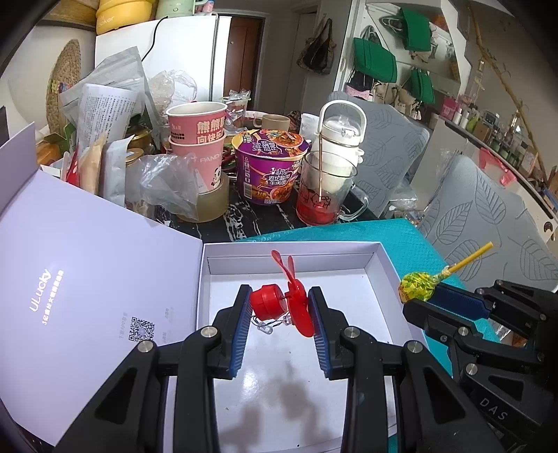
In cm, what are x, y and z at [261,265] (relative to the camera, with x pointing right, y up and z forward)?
(-1.9, -3.5, 25.5)

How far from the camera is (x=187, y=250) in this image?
19.7cm

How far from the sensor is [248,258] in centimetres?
24.3

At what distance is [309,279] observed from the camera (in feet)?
0.891

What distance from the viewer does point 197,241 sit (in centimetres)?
21.3

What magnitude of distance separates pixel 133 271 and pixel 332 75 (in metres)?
1.980

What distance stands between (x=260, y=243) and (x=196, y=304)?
96mm

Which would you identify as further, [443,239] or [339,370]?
[443,239]

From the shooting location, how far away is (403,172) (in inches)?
21.28

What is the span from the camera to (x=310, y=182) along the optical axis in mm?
307

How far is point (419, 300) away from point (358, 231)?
0.244 m

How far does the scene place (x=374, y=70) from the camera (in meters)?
1.156

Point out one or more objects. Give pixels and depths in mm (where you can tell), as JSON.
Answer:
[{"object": "box lid", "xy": [87, 271]}, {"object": "tape roll", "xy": [213, 202], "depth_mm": 330}, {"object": "white kettle", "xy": [344, 139], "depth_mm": 349}, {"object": "purple noodle bowl", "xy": [270, 167], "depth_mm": 325}, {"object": "glass mug", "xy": [324, 188]}, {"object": "red toy fan motor", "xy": [279, 301], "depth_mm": 104}]

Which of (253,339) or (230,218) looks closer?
(253,339)

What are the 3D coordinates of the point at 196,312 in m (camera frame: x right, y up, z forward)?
(-0.069, -0.065, 0.163)

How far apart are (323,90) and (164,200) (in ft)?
6.533

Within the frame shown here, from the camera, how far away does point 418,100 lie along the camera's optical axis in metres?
1.597
